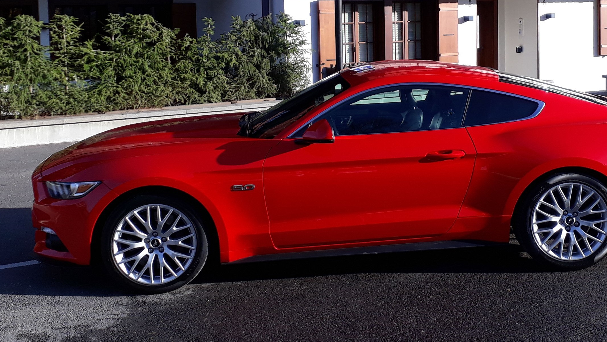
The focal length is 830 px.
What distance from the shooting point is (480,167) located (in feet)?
18.0

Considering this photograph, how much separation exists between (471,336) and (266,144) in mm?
1831

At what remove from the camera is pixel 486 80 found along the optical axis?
5.71 m

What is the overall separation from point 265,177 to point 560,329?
6.67 ft

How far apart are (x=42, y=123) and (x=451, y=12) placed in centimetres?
959

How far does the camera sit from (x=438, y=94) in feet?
18.5

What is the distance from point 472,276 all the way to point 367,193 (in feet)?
3.15

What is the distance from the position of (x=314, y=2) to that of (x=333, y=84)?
11.0 meters

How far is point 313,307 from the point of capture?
5157 millimetres

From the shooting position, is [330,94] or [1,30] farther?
[1,30]

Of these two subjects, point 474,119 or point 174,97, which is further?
point 174,97

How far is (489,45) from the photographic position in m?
20.0

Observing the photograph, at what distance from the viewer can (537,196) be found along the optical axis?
18.1 feet

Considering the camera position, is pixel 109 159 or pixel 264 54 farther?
pixel 264 54

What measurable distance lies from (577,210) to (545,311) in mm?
968

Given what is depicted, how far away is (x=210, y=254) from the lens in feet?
18.4

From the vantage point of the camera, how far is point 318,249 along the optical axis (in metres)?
5.51

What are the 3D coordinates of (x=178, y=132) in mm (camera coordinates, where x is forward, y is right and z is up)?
(5919, -878, 271)

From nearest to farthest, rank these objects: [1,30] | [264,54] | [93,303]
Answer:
1. [93,303]
2. [1,30]
3. [264,54]

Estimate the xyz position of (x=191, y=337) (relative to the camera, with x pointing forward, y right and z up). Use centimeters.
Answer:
(474, -62, -93)

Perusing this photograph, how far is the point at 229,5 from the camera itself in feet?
59.5

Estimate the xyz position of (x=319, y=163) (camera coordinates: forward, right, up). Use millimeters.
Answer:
(5391, 106, 48)

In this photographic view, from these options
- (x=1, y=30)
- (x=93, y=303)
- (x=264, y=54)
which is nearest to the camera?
(x=93, y=303)
